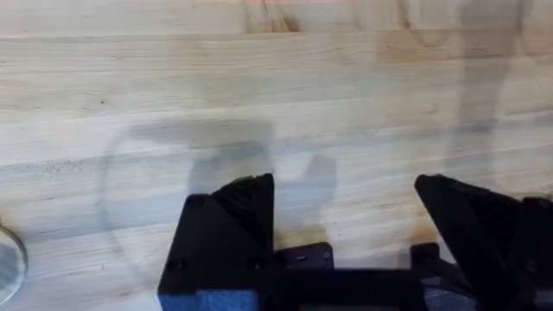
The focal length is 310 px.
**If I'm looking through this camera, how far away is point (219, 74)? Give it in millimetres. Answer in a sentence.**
In this image, the depth of point (219, 74) is roughly 395 millimetres.

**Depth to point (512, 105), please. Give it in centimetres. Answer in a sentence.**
Measured from the camera, point (512, 105) is 49.9 centimetres away.

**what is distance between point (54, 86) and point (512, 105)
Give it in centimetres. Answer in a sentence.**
The segment joining point (54, 86) and point (512, 105) has a length of 64.4 centimetres.

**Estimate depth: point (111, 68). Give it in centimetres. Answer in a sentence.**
The distance between the lens and point (111, 68) is 36.7 centimetres.

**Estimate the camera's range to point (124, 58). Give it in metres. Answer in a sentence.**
Point (124, 58) sits 0.370 metres from the camera.

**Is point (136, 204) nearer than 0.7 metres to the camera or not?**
Yes.

